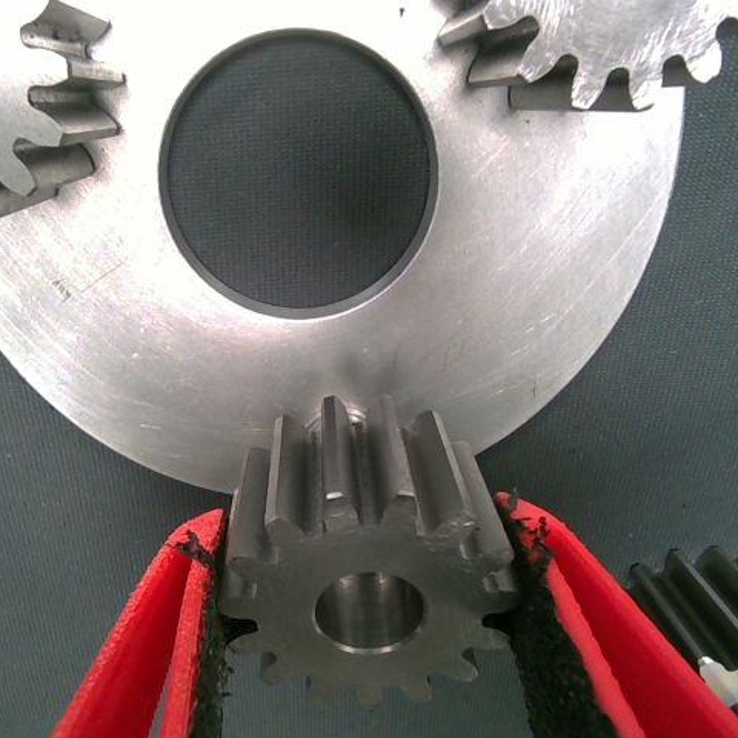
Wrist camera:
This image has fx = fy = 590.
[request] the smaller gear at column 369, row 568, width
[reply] ~36 millimetres
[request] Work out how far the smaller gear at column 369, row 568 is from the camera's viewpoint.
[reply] ~76 millimetres
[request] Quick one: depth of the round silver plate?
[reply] ~121 millimetres
